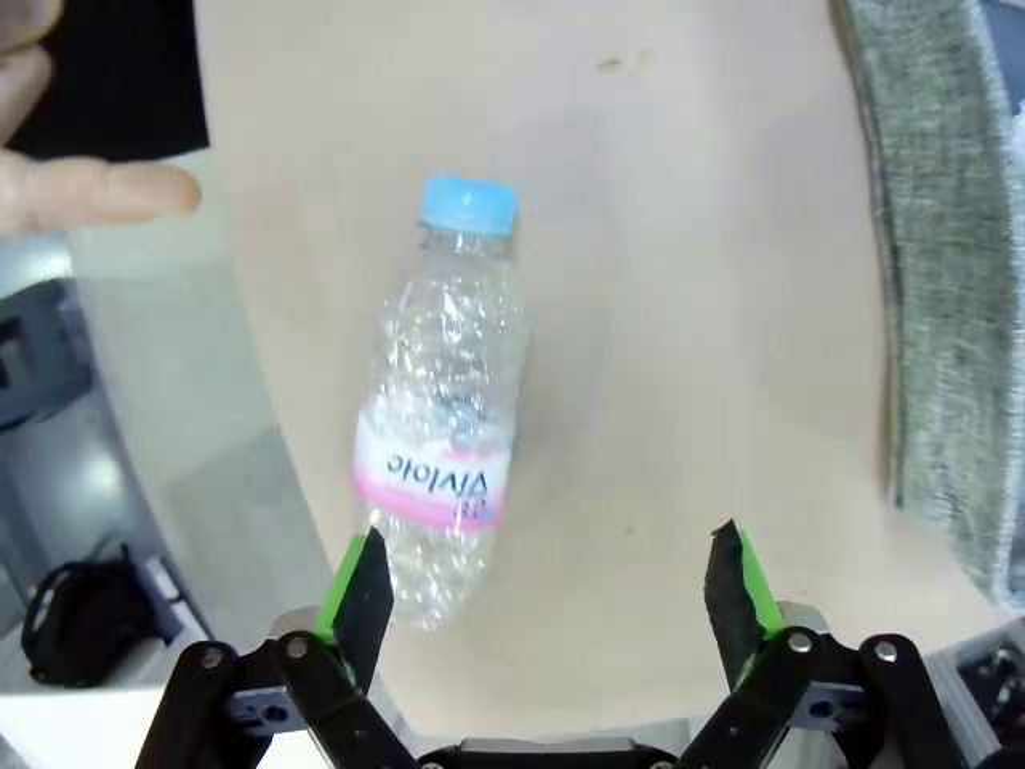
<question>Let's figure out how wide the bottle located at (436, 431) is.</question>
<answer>5.1 cm</answer>
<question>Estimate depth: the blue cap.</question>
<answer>17.5 cm</answer>
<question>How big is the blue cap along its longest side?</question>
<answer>3.0 cm</answer>
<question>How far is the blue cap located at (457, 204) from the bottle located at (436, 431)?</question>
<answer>7.4 cm</answer>
